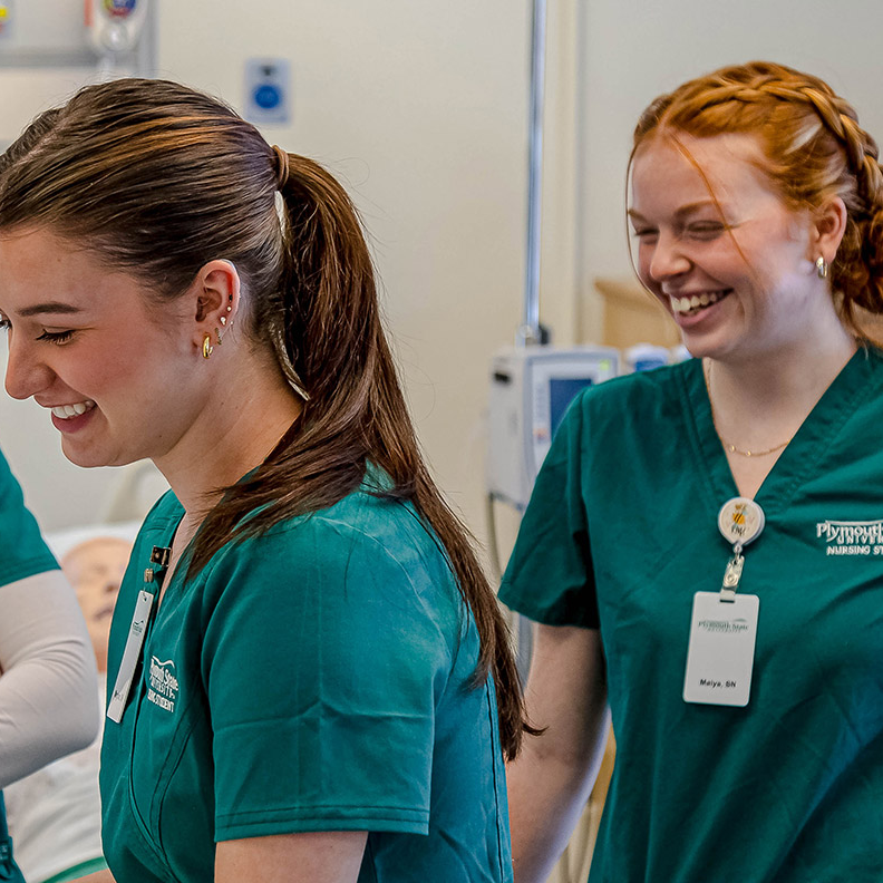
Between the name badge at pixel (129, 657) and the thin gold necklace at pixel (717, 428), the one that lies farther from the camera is the thin gold necklace.
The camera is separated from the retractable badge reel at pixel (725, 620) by 1.4 m.
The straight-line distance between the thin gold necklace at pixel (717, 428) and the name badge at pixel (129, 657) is 0.5 m.
